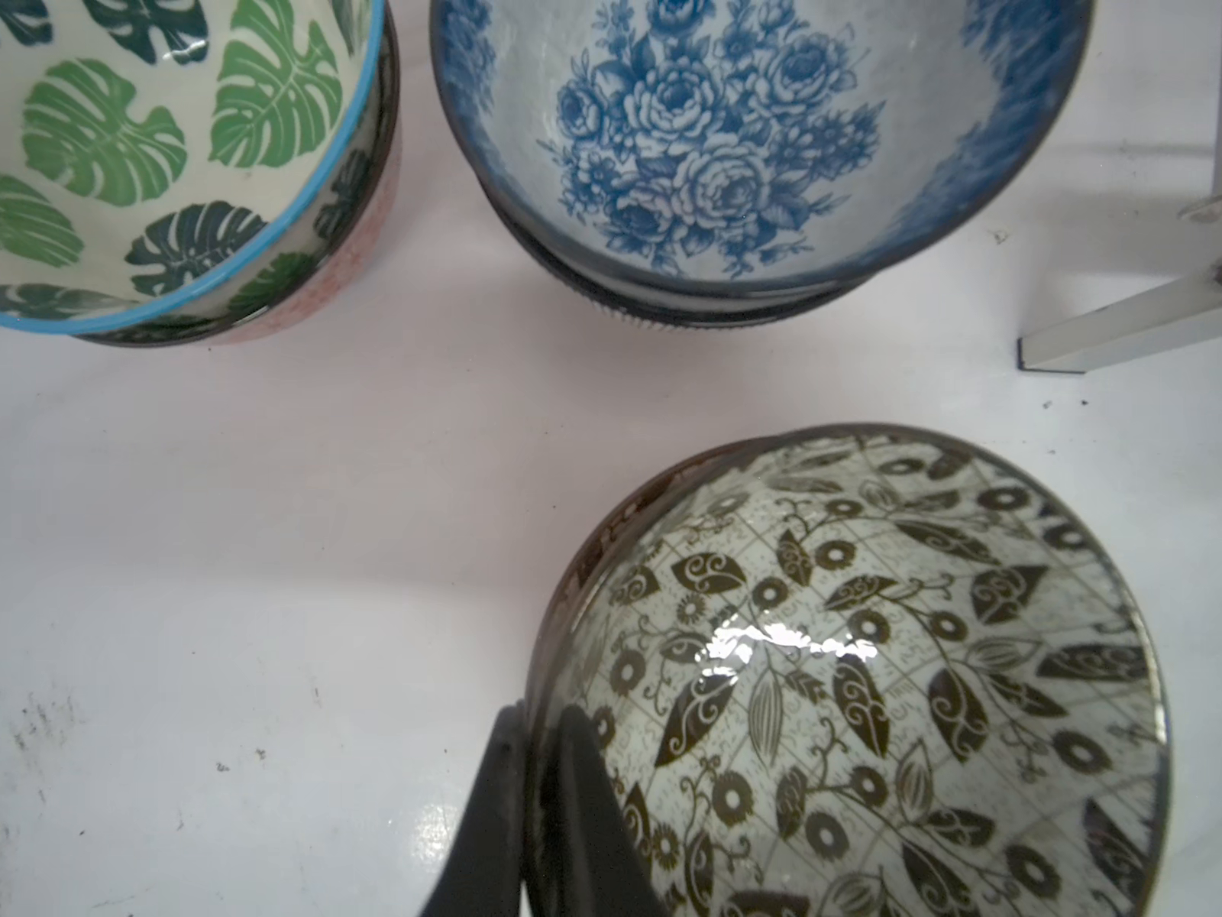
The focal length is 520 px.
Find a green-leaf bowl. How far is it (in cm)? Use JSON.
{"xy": [117, 151], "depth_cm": 14.7}
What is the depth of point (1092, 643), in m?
0.098
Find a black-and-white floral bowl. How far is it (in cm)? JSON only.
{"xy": [846, 673], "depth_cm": 12.9}
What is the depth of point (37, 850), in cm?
16.4
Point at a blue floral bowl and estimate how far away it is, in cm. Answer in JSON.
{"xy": [712, 136], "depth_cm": 14.0}
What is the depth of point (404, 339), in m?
0.167
